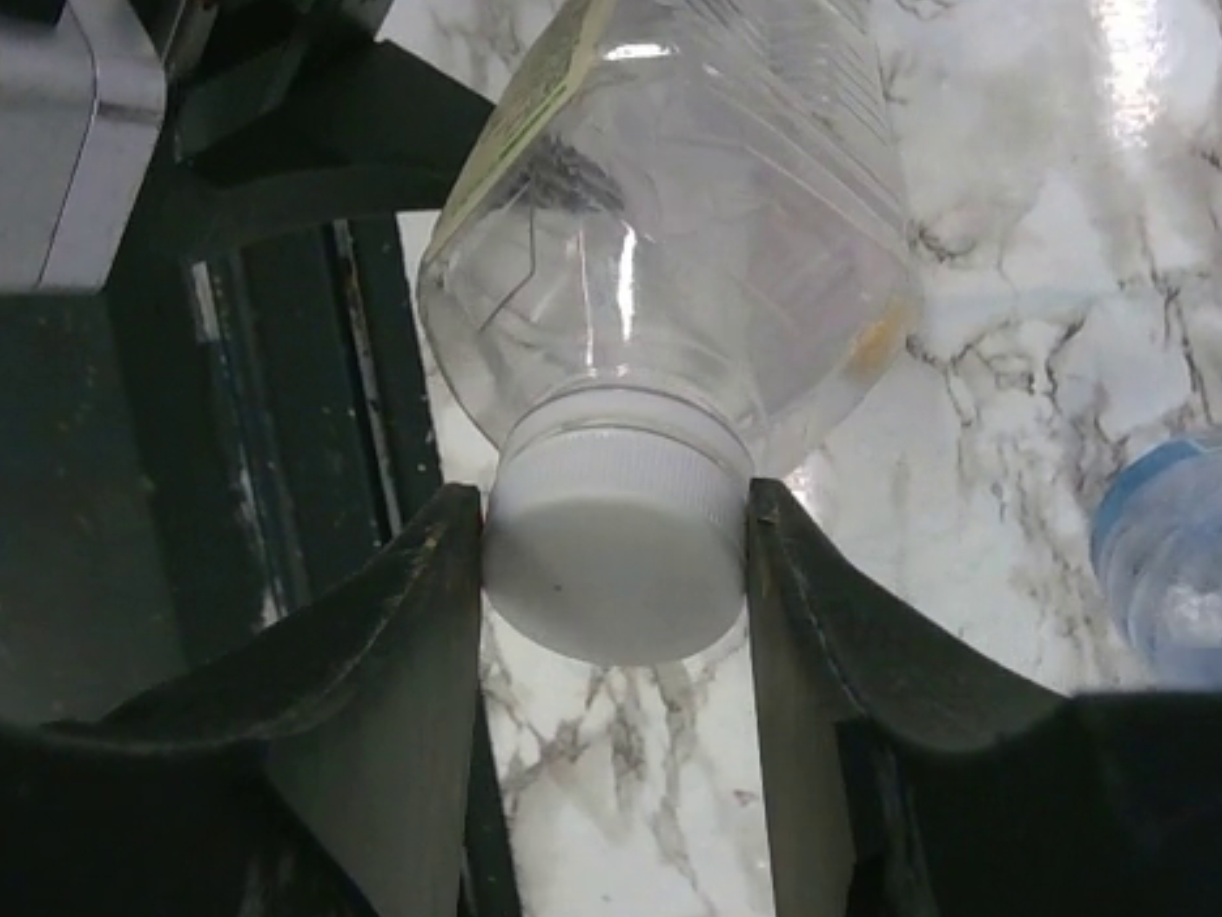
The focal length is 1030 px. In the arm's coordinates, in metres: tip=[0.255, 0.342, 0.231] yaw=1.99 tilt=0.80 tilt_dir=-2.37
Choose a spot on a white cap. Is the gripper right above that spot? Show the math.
White cap: pixel (617, 581)
Spot straight below the gripper: (620, 506)
Gap right in the picture ~ 0.002 m
Gap up in the picture ~ -0.008 m
Picture right, in the arm's axes = (cos(yaw), sin(yaw)) = (cos(1.99), sin(1.99)) = (-0.407, 0.913)
Picture up, in the arm's axes = (-sin(yaw), cos(yaw)) = (-0.913, -0.407)
Move = gap right * picture right + gap up * picture up = 0.002 * (-0.407, 0.913) + (-0.008) * (-0.913, -0.407) = (0.006, 0.005) m
Target = tip + move = (0.255, 0.342) + (0.006, 0.005) = (0.261, 0.347) m
Distance to move = sqrt(0.006**2 + 0.005**2) = 0.008 m
Lined up (within 0.02 m)? 0.008 < 0.02, so yes
